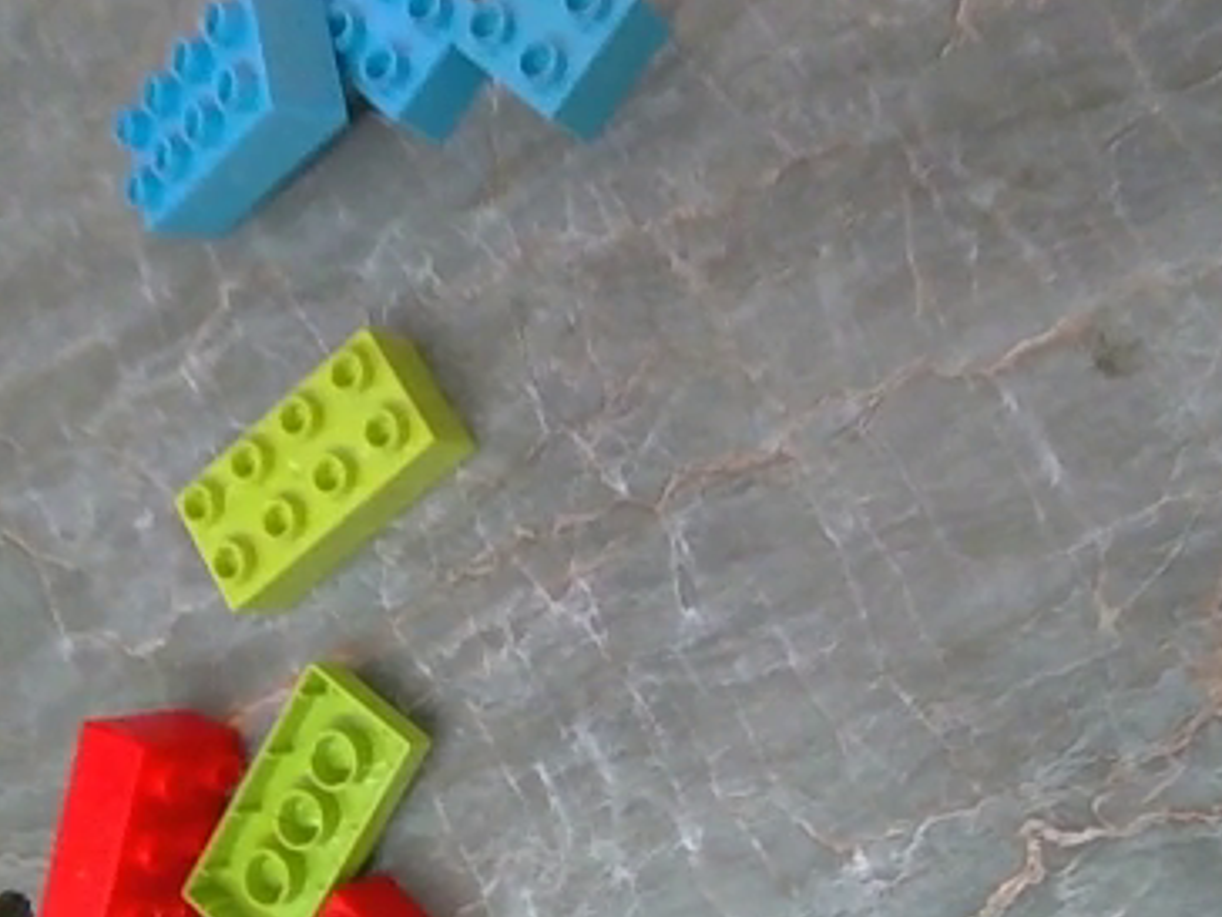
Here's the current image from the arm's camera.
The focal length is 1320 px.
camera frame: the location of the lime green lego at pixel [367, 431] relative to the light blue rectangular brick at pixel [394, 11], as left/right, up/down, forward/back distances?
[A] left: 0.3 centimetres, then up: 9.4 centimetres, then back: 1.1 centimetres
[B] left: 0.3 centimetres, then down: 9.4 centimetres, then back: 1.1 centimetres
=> [B] left: 0.3 centimetres, then down: 9.4 centimetres, then back: 1.1 centimetres
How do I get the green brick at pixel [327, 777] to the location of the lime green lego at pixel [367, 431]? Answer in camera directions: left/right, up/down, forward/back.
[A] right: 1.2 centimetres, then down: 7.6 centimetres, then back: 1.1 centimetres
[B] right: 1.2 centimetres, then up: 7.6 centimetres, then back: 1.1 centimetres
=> [B] right: 1.2 centimetres, then up: 7.6 centimetres, then back: 1.1 centimetres
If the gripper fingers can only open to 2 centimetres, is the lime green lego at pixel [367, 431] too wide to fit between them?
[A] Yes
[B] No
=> [A] Yes
